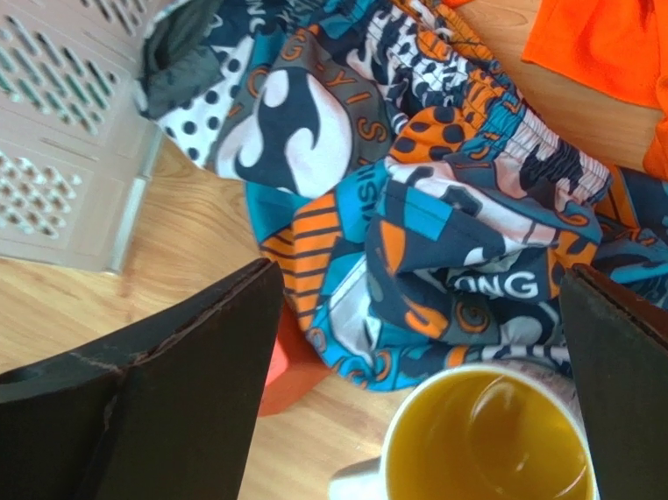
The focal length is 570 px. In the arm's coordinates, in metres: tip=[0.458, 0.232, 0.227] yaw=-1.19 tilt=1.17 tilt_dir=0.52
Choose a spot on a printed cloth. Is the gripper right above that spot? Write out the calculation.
Printed cloth: pixel (430, 207)
Where the gripper would land: (512, 319)
Gap right in the picture ≈ -0.027 m
Gap up in the picture ≈ 0.048 m
Picture right, in the arm's axes = (cos(yaw), sin(yaw)) = (cos(-1.19), sin(-1.19)) = (0.372, -0.928)
Picture up, in the arm's axes = (-sin(yaw), cos(yaw)) = (0.928, 0.372)
Move = gap right * picture right + gap up * picture up = -0.027 * (0.372, -0.928) + 0.048 * (0.928, 0.372) = (0.035, 0.043) m
Goal = tip + move = (0.458, 0.232) + (0.035, 0.043) = (0.493, 0.275) m
Length of the move = sqrt(0.035^2 + 0.043^2) = 0.055 m
Lined up (within 0.02 m)? 0.055 >= 0.02, so no
